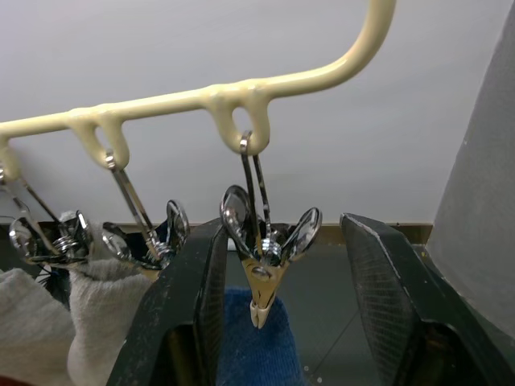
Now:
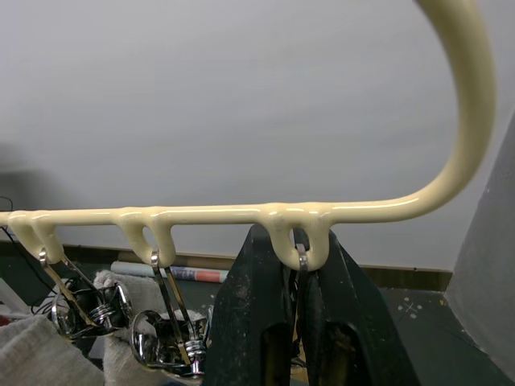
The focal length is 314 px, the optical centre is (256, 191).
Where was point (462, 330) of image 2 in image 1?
[441, 277]
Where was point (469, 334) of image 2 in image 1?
[448, 281]
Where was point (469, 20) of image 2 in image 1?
out of view
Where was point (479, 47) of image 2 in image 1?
out of view
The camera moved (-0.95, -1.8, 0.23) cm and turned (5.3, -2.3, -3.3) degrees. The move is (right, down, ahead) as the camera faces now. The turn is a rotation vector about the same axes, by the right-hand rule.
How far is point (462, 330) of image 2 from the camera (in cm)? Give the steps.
In image 1: (441, 277)
Lens distortion: small
With the camera's turn undone = (441, 277) rotated by (-5.3, 2.3, 3.3) degrees = (458, 323)
Disparity in y = 323 − 330 = -7 px, too small to triangulate
Depth by eye ≈ 88.7 cm
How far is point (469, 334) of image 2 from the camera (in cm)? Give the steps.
In image 1: (448, 281)
Lens distortion: small
With the camera's turn undone = (448, 281) rotated by (-5.3, 2.3, 3.3) degrees = (466, 328)
Disparity in y = 328 − 334 = -6 px, too small to triangulate
Depth by eye ≈ 88.2 cm
